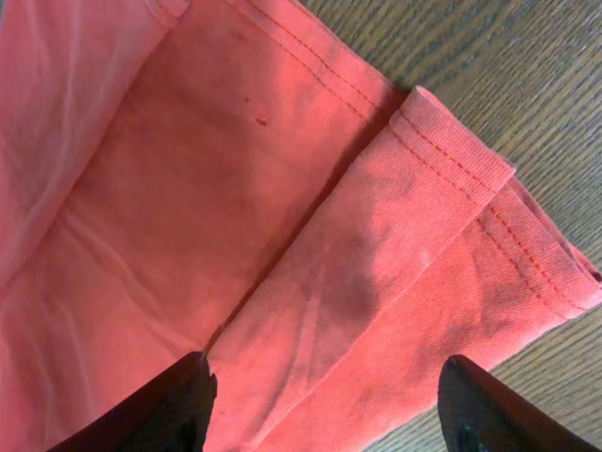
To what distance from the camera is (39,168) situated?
0.248 meters

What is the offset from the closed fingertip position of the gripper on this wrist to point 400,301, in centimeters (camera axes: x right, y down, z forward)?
(3.5, -0.4, 6.9)

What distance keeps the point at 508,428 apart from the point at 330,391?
0.460 ft

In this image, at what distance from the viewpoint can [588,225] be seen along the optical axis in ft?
0.419

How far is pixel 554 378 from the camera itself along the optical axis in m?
0.144

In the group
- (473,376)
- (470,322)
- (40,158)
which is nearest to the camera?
(473,376)

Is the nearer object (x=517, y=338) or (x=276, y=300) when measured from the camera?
(x=517, y=338)

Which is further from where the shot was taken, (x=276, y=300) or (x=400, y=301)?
(x=276, y=300)

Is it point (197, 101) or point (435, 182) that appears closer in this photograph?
point (435, 182)

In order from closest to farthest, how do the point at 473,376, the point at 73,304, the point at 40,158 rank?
the point at 473,376, the point at 40,158, the point at 73,304

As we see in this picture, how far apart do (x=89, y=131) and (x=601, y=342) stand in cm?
25.0

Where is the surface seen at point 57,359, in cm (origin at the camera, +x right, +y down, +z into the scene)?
(-16.8, 9.2, 29.0)

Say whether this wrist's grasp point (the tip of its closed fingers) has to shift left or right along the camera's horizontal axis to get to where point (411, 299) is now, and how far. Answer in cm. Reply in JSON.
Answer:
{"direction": "right", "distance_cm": 3.9}

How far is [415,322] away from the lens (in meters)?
0.163

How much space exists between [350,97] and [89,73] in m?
0.142

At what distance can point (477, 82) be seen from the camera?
133 mm

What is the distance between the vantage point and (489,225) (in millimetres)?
139

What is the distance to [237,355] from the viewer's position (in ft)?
0.697

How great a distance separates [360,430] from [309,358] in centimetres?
4.1

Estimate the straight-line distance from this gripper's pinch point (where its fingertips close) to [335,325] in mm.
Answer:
87

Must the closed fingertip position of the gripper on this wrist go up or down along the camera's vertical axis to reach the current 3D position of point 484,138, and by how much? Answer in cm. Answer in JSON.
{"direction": "up", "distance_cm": 6.5}

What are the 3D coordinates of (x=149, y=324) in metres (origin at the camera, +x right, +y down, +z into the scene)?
(-0.086, 0.056, 0.237)

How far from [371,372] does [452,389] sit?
0.318ft

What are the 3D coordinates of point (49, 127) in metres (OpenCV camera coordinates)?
(-0.140, -0.055, 0.235)

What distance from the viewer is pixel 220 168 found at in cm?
18.9

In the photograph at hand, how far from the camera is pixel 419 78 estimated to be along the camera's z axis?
141 millimetres

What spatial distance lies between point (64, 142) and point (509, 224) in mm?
229
